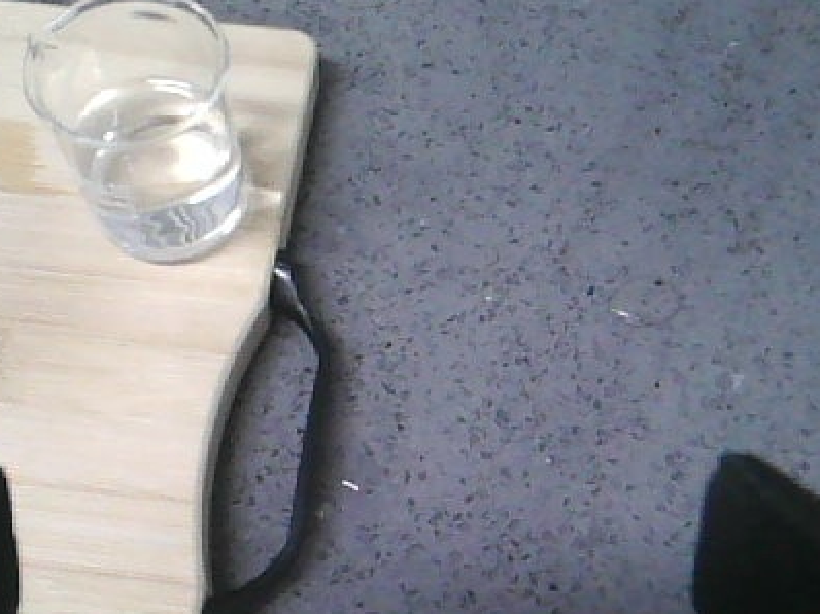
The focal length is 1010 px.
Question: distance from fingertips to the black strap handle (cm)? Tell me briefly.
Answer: Approximately 13.6 cm.

